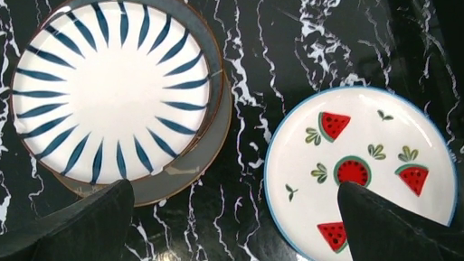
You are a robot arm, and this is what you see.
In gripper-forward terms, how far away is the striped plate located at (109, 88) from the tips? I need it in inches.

Around 7.7 inches forward.

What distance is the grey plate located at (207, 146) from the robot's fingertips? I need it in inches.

approx 8.9 inches

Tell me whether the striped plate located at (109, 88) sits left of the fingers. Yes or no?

Yes

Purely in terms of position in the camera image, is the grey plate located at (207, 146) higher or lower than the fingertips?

The grey plate located at (207, 146) is higher in the camera image.

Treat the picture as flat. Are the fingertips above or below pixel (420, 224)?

In the picture, the fingertips are above pixel (420, 224).

